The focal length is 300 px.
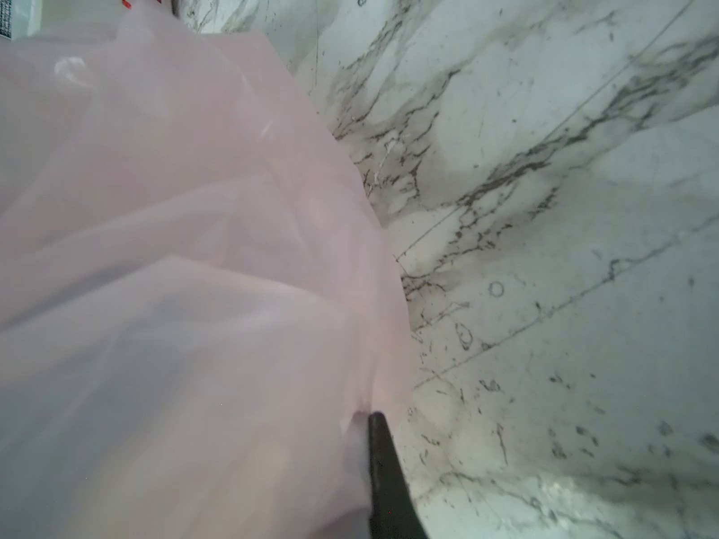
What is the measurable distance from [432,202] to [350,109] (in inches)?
2.90

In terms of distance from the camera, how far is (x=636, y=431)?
0.295 feet

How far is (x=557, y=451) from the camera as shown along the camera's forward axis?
0.104 m

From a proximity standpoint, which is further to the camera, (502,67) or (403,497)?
(502,67)

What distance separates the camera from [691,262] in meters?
0.082

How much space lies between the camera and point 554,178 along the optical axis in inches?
4.05

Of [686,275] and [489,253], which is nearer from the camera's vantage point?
[686,275]

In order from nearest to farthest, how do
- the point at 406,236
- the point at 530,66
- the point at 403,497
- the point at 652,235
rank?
1. the point at 403,497
2. the point at 652,235
3. the point at 530,66
4. the point at 406,236

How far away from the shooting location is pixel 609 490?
3.73 inches

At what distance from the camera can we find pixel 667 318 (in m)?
0.085

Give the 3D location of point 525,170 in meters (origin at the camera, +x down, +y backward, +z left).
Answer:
(-0.034, -0.109, -0.062)

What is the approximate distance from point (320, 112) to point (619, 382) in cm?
18.4

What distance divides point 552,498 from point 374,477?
7.9 centimetres

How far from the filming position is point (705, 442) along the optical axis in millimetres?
81

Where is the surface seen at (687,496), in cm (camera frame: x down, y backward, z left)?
(5.9, -8.3, -9.2)

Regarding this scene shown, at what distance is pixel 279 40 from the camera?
209 millimetres

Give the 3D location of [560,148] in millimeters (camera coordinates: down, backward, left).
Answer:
(-39, -101, -70)

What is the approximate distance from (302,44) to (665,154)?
19.6 centimetres

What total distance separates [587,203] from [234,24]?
290 mm

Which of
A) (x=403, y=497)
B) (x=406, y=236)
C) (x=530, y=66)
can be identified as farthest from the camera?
(x=406, y=236)

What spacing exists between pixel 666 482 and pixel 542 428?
1.25 inches

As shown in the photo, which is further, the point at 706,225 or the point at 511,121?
the point at 511,121

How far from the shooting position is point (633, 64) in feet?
0.290
